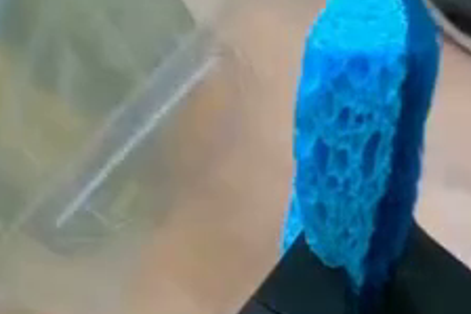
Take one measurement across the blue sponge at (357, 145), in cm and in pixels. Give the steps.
Real size ≈ 1.5 cm
Edges: (294, 134), (418, 156)
Apparent size = sqrt((418 - 294)^2 + (156 - 134)^2) = 126 px
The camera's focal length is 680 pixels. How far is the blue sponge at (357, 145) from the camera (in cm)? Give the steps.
Distance from the camera = focal length * real size / apparent size = 680 * 1.5 / 126 = 8.1 cm
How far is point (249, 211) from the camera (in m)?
0.292
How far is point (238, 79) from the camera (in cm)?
33.0
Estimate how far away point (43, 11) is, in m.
0.217
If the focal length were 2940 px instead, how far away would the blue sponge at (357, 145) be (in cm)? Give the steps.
Distance from the camera = focal length * real size / apparent size = 2940 * 1.5 / 126 = 35.0 cm
